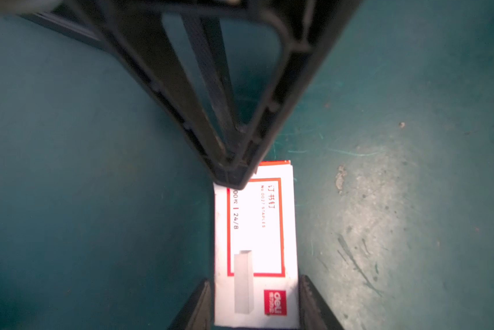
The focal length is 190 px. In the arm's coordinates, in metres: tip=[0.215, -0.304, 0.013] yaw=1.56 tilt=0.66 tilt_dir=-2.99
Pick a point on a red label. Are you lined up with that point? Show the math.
Red label: at (275, 296)
Where the gripper would land if lowered straight down: (252, 282)
Offset right in the image ≈ 0.011 m
Offset up in the image ≈ -0.006 m
Image right, in the arm's axes = (cos(yaw), sin(yaw)) = (cos(1.56), sin(1.56)) = (0.011, 1.000)
Image up, in the arm's axes = (-sin(yaw), cos(yaw)) = (-1.000, 0.011)
Move = offset right × image right + offset up × image up = 0.011 × (0.011, 1.000) + (-0.006) × (-1.000, 0.011) = (0.006, 0.011) m
New position = tip + move = (0.215, -0.304) + (0.006, 0.011) = (0.221, -0.293) m
Distance to move = √(0.006² + 0.011²) = 0.013 m
Lined up (within 0.02 m)? 0.013 < 0.02, so yes
